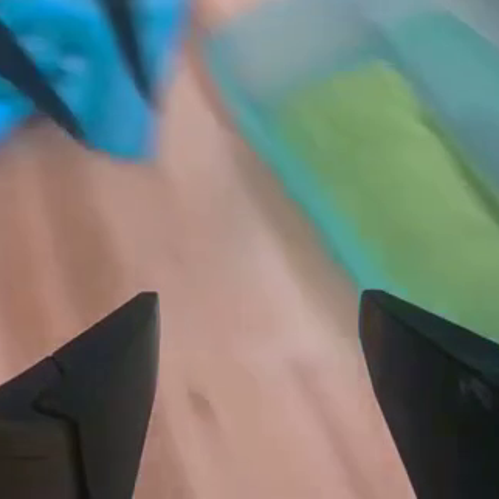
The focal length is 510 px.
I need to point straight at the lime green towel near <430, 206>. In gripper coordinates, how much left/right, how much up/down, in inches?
Right by 4 in and down by 1 in
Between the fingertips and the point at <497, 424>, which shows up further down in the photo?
The point at <497, 424>
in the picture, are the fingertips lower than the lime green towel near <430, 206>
Yes
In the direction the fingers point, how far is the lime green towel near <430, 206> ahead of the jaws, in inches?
5 in
